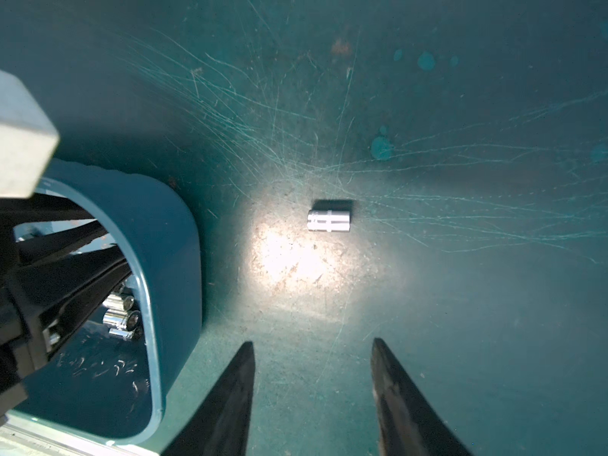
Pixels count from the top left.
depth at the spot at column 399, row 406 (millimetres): 72
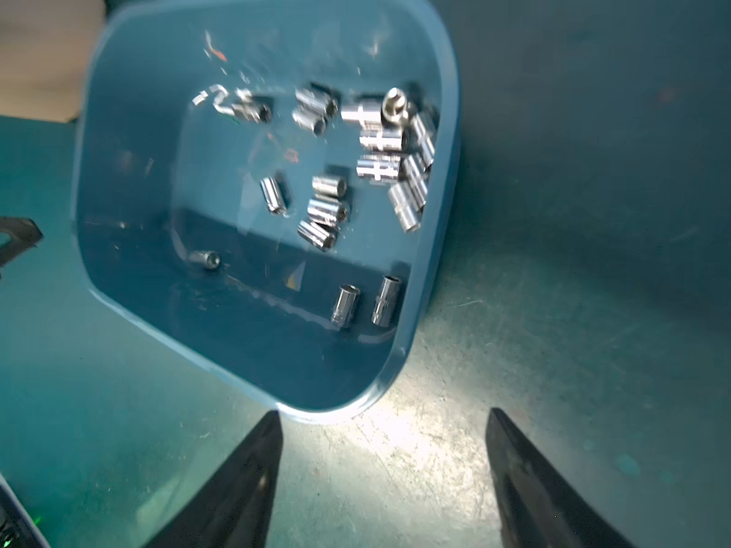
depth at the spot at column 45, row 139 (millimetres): 366
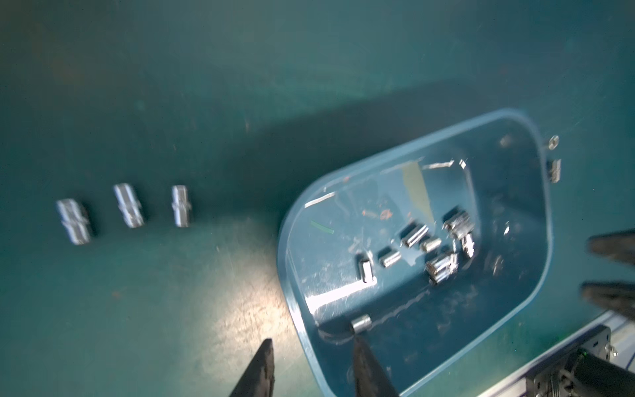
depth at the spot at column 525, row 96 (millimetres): 269
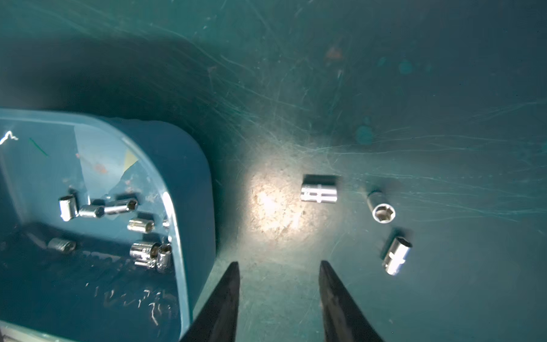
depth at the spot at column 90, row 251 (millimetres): 217
